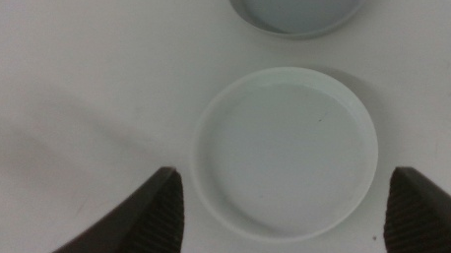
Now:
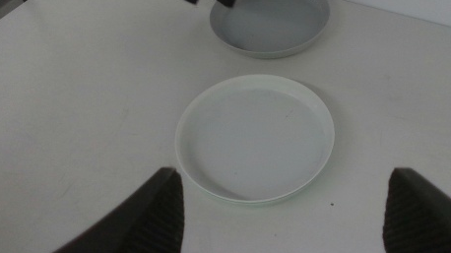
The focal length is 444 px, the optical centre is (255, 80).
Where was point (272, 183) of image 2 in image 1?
[303, 210]
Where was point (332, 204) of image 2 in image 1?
[374, 238]
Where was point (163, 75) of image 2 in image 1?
[177, 63]
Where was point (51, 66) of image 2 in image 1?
[54, 52]
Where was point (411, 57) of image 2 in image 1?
out of view
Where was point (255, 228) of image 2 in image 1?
out of view
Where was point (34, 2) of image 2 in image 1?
out of view
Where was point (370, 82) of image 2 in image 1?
[424, 70]
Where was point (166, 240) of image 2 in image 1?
on the gripper
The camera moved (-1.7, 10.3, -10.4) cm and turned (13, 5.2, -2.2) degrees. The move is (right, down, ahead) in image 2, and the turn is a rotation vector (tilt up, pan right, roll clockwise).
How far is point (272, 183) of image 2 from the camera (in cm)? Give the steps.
Same point in image 1: (303, 210)
Lens distortion: small
Without the rotation = (303, 210) rotated by (-13, -5.2, 2.2) degrees = (258, 329)
Parallax in y = 329 - 183 = 146 px
Pixels from centre = 329 - 80 = 249 px
Depth = (focal length * move down - pixels from centre * move ahead) / parallax = (444 * 10.3 - 249 * (-10.4)) / 146 = (4573.2 - (-2589.6)) / 146 = 7162.8 / 146 = 49.1 cm
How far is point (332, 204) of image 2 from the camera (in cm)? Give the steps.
Same point in image 1: (374, 238)
Lens distortion: small
Without the rotation = (374, 238) rotated by (-13, -5.2, 2.2) degrees = (334, 363)
Parallax in y = 363 - 204 = 159 px
Pixels from centre = 363 - 80 = 283 px
Depth = (focal length * move down - pixels from centre * move ahead) / parallax = (444 * 10.3 - 283 * (-10.4)) / 159 = (4573.2 - (-2943.2)) / 159 = 7516.4 / 159 = 47.3 cm
